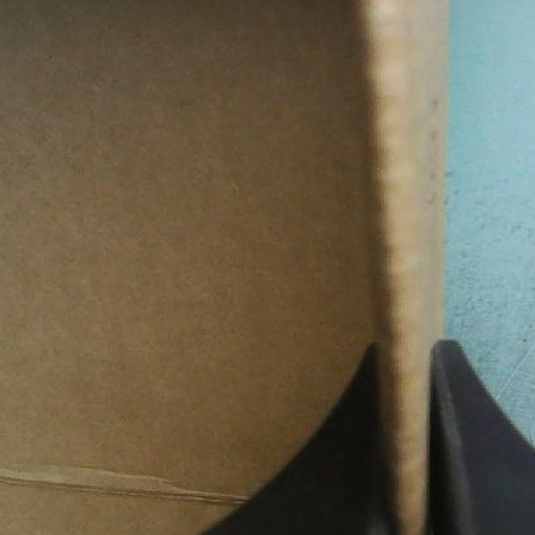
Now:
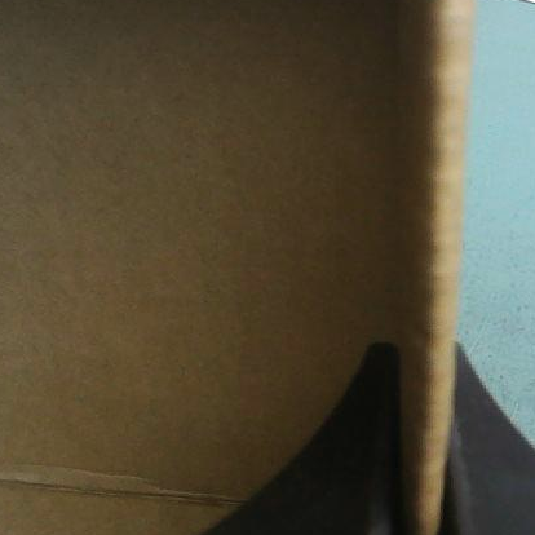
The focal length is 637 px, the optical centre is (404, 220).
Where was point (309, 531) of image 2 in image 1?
on the gripper
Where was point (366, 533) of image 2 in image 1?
on the gripper
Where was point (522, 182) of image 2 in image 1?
out of view
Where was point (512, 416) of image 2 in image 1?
out of view
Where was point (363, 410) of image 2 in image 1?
on the gripper
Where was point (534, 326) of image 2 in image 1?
out of view
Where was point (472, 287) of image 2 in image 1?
out of view
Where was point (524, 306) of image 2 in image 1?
out of view
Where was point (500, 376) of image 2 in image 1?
out of view
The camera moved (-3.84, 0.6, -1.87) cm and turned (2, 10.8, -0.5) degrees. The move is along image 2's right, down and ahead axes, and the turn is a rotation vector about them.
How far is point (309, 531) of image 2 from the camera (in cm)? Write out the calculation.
Same point in image 1: it moves with the camera, so can't triangulate
Depth ≈ 6.4 cm
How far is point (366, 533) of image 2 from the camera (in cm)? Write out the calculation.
Same point in image 1: it moves with the camera, so can't triangulate
Depth ≈ 6.3 cm
